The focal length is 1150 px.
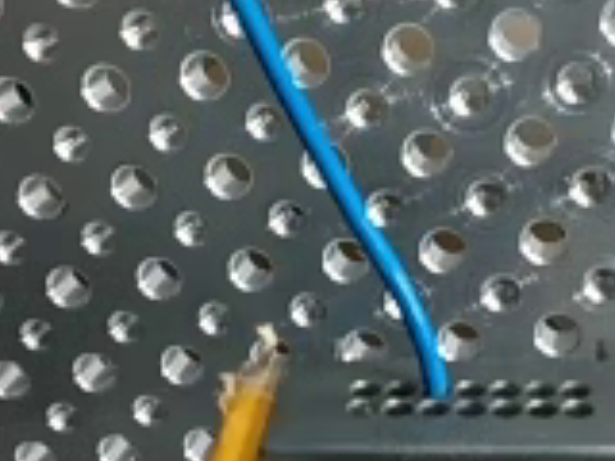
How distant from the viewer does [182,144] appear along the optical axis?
232 millimetres

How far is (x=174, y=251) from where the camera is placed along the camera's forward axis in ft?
0.788

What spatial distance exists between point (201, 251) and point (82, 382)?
44 mm

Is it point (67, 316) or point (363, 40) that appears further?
point (67, 316)

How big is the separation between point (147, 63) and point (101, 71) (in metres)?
0.011

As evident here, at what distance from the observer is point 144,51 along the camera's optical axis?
0.226m

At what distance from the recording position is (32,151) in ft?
0.787

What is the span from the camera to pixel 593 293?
22.2cm

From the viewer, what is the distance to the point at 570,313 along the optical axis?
0.223 metres

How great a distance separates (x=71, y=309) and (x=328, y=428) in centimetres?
14.4

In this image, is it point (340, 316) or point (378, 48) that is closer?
point (378, 48)

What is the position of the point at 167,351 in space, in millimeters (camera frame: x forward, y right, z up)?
(249, -29, -26)

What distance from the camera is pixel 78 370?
0.257 metres

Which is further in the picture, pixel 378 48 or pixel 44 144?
pixel 44 144

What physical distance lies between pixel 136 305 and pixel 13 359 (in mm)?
33

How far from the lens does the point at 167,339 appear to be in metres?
0.248

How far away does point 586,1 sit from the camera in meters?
0.201

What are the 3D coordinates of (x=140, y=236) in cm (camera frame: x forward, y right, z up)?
(24.1, -3.4, -0.1)

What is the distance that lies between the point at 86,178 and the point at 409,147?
0.066 metres

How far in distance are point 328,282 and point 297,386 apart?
4.37 inches

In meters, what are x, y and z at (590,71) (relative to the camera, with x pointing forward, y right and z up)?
(0.206, 0.051, 0.029)
